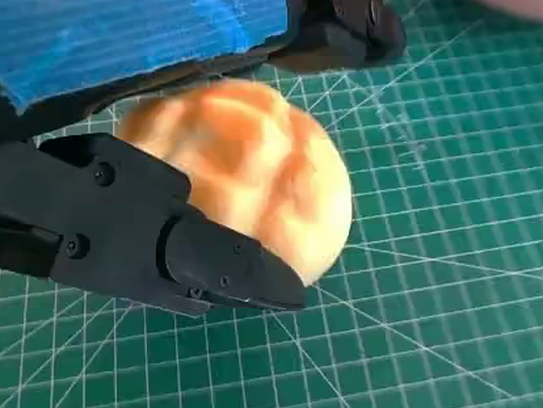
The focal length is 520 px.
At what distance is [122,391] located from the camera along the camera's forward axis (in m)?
0.164

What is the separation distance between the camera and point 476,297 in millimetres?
175

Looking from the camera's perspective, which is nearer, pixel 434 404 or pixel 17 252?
pixel 17 252

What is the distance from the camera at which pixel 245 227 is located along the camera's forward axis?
13.0 centimetres

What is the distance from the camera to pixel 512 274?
0.586 ft

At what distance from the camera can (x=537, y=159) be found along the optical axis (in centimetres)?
20.0

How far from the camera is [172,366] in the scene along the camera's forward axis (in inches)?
6.57

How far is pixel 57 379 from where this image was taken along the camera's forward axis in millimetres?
166

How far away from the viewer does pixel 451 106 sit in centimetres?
21.2

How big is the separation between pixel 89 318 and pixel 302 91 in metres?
0.120

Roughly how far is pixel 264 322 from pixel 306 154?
64mm

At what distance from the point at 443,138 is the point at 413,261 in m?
0.056

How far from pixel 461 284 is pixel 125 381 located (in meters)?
0.116

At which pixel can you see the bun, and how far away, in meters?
(264, 176), 0.134 meters

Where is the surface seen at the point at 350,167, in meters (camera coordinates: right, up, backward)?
(0.031, 0.014, -0.199)

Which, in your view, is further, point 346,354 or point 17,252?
point 346,354

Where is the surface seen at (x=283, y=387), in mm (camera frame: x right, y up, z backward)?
(4, -58, -163)

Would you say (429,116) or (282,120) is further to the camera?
(429,116)
